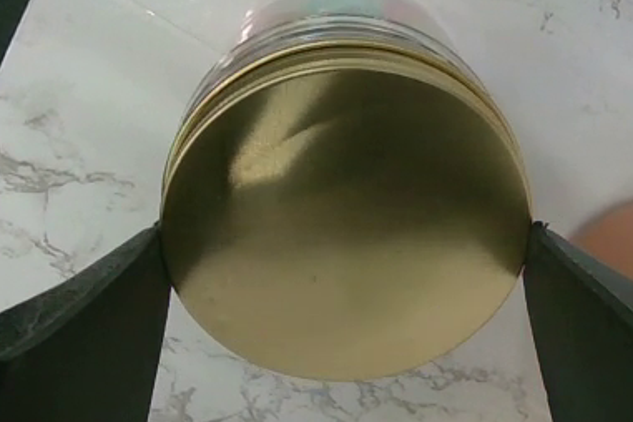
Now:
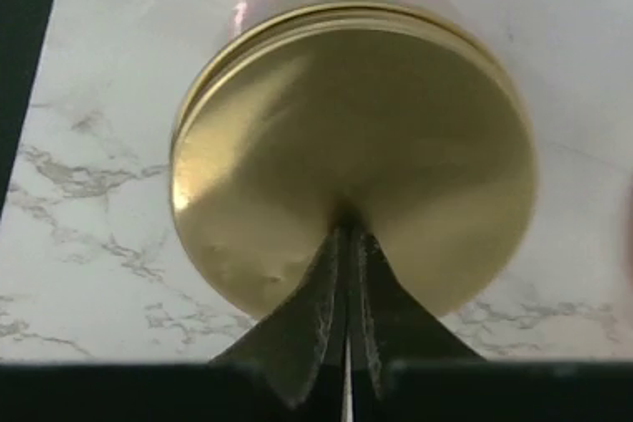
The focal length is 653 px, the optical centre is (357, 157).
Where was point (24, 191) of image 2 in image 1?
out of view
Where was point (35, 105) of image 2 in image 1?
out of view
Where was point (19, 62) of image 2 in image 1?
out of view
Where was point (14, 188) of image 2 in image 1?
out of view
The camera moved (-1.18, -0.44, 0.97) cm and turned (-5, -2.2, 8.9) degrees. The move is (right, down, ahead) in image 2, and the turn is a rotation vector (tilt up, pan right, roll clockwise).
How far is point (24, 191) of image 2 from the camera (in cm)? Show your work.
Same point in image 1: out of view, so can't triangulate
Estimated depth ≈ 21.2 cm
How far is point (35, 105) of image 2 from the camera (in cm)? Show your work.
Same point in image 1: out of view, so can't triangulate
Estimated depth ≈ 19.7 cm
